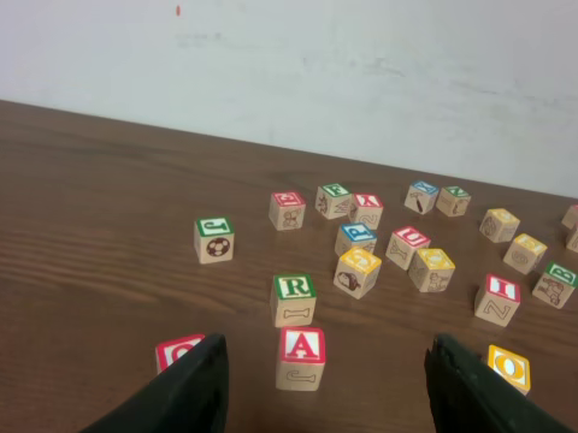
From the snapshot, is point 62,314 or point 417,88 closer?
point 62,314

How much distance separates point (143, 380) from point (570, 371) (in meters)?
0.331

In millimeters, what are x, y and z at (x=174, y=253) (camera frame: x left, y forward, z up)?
(105, 373, -34)

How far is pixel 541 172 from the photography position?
596 mm

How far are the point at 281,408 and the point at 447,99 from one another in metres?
0.483

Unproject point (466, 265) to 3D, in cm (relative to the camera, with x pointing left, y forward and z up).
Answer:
(-19.5, 41.2, -5.3)

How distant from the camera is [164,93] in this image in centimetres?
59.0

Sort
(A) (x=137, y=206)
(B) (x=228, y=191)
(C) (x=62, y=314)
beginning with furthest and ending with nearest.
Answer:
(B) (x=228, y=191)
(A) (x=137, y=206)
(C) (x=62, y=314)

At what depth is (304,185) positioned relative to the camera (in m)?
0.517

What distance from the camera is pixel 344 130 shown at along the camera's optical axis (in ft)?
1.938

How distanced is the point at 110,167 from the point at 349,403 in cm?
39.0

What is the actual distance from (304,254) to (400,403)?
0.170 metres

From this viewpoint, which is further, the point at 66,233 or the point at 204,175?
the point at 204,175

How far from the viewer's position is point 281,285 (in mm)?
308

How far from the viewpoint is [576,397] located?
0.282 meters

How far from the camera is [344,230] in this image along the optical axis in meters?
0.385

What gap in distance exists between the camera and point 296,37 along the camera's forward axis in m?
0.534

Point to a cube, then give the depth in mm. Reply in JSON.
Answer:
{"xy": [302, 359], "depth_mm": 253}
